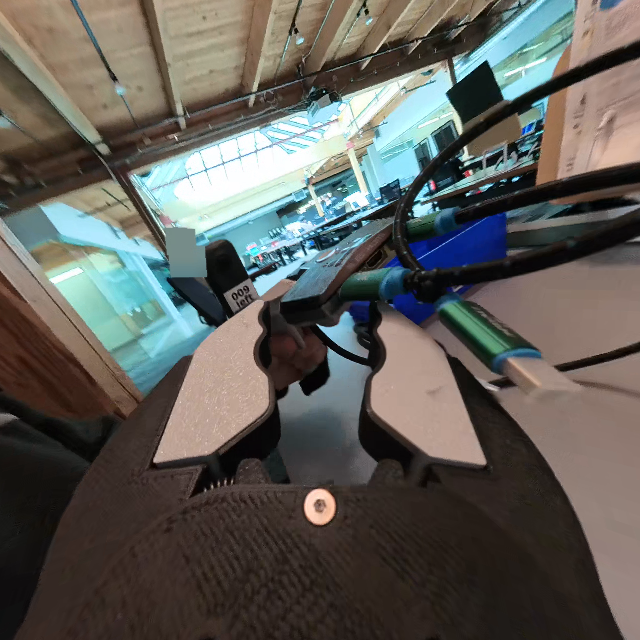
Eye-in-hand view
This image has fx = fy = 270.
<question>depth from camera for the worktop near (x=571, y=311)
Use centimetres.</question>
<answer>32 centimetres.</answer>
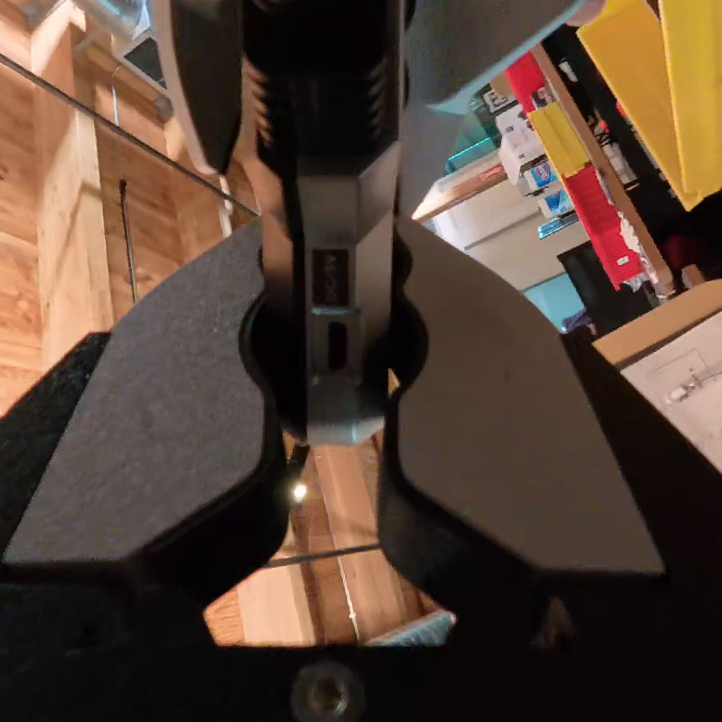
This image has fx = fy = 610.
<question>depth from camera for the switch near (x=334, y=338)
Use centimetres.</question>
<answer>9 centimetres.</answer>
